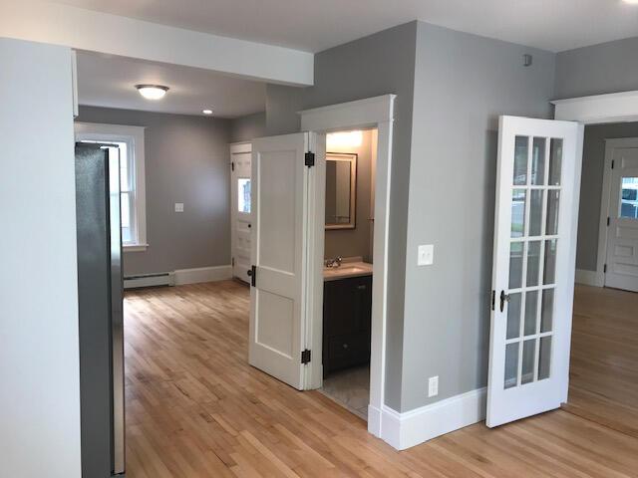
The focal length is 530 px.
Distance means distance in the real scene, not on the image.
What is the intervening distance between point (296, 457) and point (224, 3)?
2508 mm

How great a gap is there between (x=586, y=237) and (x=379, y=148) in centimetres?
622

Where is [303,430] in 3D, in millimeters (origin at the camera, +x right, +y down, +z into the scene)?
(-97, 1209, 3328)

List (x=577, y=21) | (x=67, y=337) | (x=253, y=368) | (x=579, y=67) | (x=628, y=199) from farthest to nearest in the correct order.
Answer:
1. (x=628, y=199)
2. (x=253, y=368)
3. (x=579, y=67)
4. (x=577, y=21)
5. (x=67, y=337)

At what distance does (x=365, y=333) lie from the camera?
14.5 ft

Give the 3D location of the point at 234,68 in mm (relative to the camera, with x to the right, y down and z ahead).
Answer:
(-546, -1107, 3420)

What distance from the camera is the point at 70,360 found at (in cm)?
201

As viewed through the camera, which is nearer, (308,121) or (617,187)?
(308,121)

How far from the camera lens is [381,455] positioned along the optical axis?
304 centimetres

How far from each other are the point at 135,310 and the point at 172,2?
173 inches

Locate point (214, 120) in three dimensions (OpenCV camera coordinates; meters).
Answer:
(-1.56, -1.77, 7.92)

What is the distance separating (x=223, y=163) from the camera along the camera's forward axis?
26.6ft

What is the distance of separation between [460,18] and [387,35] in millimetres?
434

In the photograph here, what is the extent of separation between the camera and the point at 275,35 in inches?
130

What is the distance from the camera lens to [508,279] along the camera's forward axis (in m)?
3.33

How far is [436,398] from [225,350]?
2.25m

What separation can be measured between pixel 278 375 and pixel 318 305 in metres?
0.69

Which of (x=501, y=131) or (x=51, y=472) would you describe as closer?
(x=51, y=472)

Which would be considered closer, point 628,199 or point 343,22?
point 343,22

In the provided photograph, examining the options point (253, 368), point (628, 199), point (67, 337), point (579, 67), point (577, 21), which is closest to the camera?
point (67, 337)

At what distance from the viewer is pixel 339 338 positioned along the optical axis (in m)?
4.25

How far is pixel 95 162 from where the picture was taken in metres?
2.12

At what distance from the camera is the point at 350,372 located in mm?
4348
